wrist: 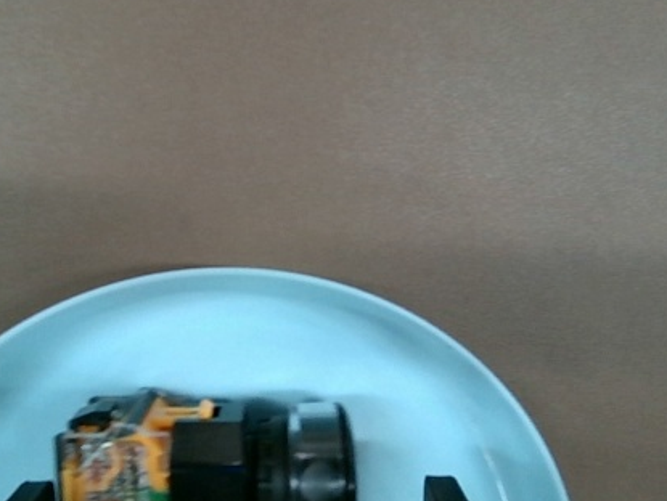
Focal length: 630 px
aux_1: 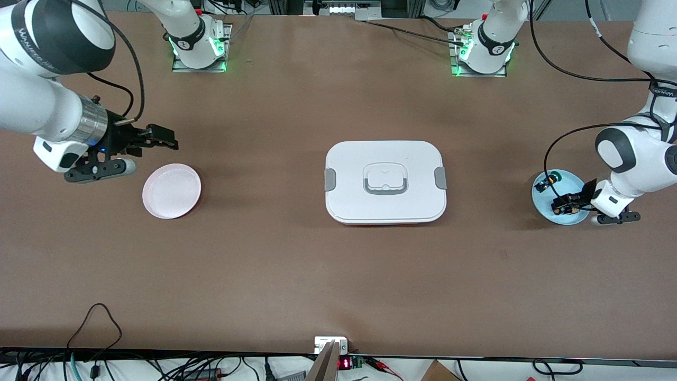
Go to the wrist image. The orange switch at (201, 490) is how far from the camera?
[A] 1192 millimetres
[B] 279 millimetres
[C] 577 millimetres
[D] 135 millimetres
D
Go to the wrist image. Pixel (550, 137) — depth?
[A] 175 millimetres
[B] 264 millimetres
A
